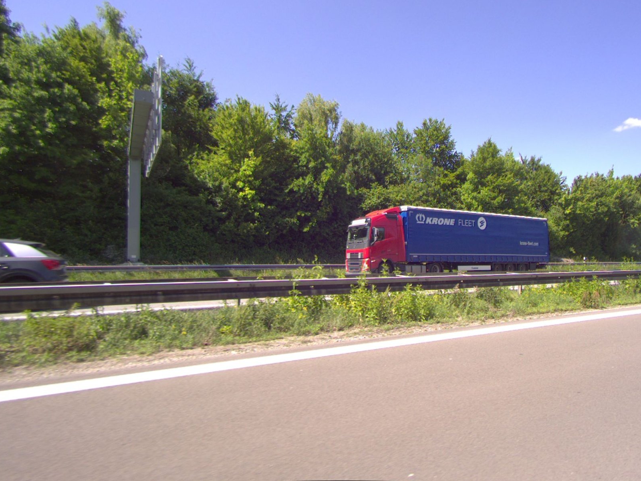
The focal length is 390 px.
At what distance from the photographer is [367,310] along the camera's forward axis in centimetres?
741

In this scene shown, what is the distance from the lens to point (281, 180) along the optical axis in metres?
32.9

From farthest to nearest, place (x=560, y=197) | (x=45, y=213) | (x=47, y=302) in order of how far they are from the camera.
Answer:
(x=560, y=197)
(x=45, y=213)
(x=47, y=302)

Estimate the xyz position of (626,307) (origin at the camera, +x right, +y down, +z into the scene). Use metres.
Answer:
(7.62, 1.60, 9.36)

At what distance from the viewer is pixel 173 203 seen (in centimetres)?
2806

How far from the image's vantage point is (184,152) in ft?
112

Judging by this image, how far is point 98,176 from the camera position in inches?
1168

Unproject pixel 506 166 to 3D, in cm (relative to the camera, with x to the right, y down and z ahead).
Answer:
(2017, -766, 4176)

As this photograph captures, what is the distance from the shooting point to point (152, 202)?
26926 mm

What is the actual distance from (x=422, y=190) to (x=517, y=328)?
1318 inches

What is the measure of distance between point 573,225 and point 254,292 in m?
52.6

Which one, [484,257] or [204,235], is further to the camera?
[204,235]

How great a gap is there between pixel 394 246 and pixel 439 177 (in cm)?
2398

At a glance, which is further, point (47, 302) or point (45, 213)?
point (45, 213)

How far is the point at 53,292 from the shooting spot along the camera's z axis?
19.0ft

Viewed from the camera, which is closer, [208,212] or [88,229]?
[88,229]

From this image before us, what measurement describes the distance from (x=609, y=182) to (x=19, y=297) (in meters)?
65.4

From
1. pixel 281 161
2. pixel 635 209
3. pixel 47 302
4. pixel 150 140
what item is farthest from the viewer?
pixel 635 209

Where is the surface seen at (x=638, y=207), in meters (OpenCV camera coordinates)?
(45.37, -4.60, 53.60)

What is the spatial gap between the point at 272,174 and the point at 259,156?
226 cm

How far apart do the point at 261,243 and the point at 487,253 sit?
1674 cm

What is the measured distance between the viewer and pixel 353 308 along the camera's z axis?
7.51m

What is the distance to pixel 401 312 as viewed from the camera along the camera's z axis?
7.64m
